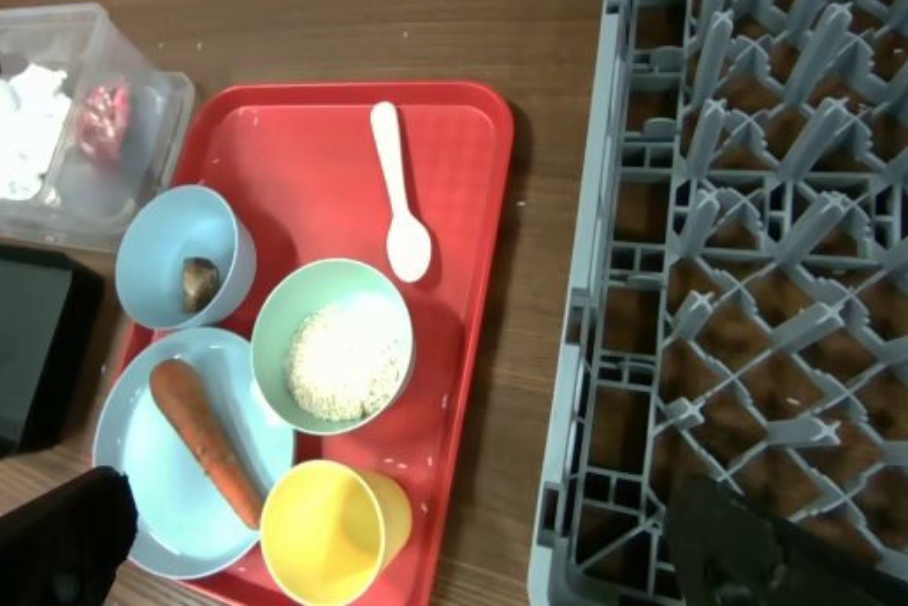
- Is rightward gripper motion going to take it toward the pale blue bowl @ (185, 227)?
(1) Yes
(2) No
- (2) No
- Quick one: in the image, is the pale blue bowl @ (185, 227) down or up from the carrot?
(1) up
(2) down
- (1) up
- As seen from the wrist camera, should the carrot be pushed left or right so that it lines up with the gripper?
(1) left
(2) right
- (2) right
